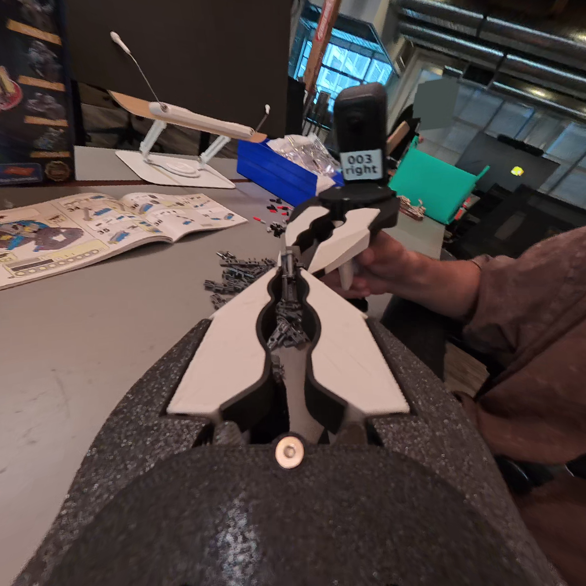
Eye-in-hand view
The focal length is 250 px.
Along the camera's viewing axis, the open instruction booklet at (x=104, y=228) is 31 cm out.
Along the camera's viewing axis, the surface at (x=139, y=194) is 41 cm out.
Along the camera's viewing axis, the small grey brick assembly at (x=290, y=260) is 14 cm out.
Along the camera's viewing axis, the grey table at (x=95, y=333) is 22 cm out.
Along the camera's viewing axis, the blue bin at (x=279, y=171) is 66 cm out.
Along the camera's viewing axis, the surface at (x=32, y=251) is 26 cm out.
